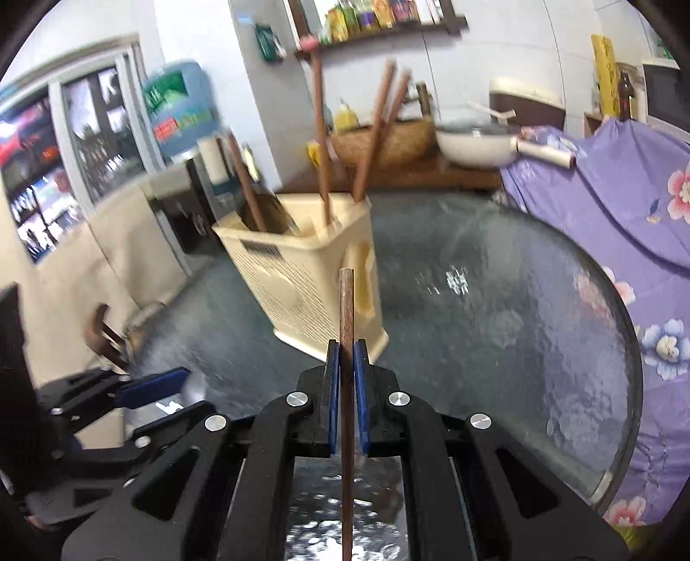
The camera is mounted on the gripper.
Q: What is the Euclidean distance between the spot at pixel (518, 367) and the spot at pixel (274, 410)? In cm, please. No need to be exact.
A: Approximately 24 centimetres
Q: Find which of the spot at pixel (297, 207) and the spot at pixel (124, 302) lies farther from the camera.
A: The spot at pixel (124, 302)
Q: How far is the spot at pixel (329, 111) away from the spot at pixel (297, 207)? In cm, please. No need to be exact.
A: Approximately 113 centimetres
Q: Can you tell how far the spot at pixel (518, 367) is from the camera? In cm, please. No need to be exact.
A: Approximately 21 centimetres
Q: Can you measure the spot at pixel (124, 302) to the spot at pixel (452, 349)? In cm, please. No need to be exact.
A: Approximately 119 centimetres
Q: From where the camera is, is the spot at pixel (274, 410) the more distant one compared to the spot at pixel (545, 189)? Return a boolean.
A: False
